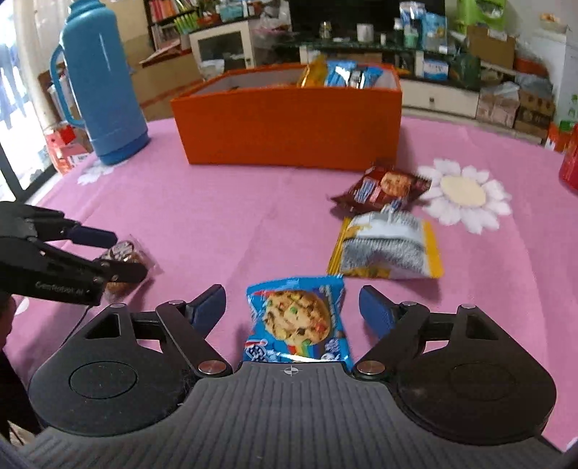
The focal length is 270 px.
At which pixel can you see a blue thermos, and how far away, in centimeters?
(103, 79), 34.0 centimeters

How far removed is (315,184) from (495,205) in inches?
8.32

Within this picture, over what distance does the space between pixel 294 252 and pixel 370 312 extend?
109mm

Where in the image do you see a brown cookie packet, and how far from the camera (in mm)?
(383, 189), 235 mm

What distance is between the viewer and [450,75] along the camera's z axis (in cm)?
113.4

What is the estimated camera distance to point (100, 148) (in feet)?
1.322

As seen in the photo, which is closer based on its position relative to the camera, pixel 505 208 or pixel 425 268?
pixel 425 268

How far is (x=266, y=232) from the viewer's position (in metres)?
0.245

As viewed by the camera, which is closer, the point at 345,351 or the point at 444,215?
the point at 345,351

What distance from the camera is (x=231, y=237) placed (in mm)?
244

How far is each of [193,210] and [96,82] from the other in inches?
13.87

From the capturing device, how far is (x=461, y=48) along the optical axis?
1178 mm

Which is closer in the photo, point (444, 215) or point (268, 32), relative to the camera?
point (444, 215)

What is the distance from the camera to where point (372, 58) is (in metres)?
1.274

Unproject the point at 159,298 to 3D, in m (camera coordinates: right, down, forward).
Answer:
(-0.113, 0.059, 0.198)

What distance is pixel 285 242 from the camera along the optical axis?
23.3 cm

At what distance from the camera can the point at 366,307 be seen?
0.424 ft

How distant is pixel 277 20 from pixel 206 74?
59.9 cm

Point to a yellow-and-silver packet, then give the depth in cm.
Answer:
(387,251), 17.7 cm

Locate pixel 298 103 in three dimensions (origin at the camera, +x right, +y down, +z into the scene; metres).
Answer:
(0.003, -0.131, 0.263)

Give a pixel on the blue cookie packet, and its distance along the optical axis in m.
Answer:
[298, 319], 0.152 m

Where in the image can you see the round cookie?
(123, 257)
